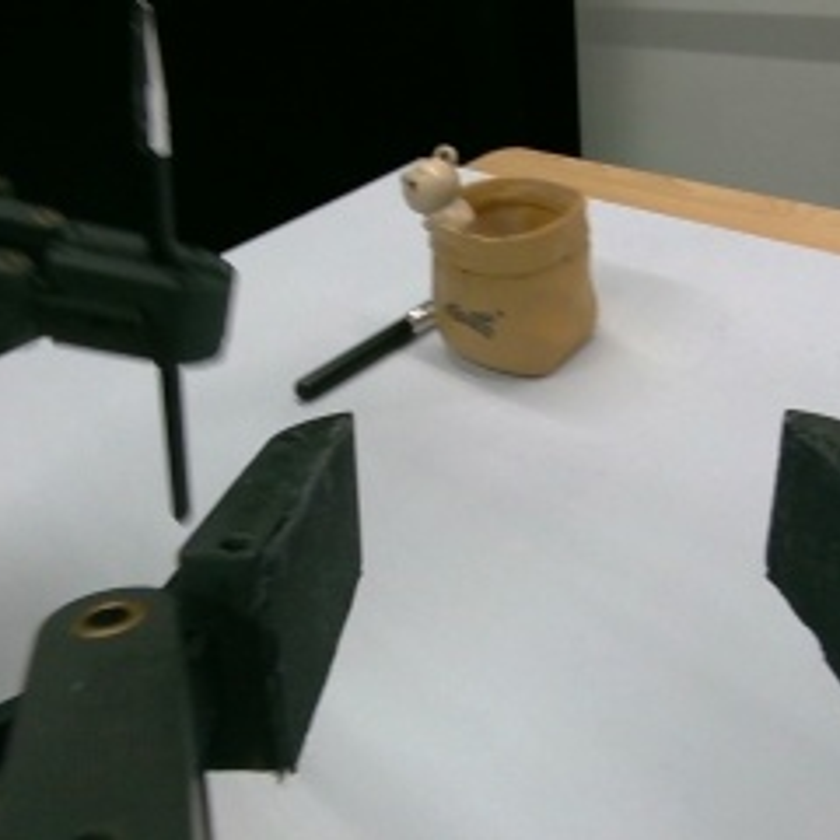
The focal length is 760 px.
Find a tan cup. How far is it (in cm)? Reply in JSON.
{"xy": [512, 264], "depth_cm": 34.0}
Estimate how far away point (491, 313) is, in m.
0.359
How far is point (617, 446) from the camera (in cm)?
33.2
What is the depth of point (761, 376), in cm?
35.5
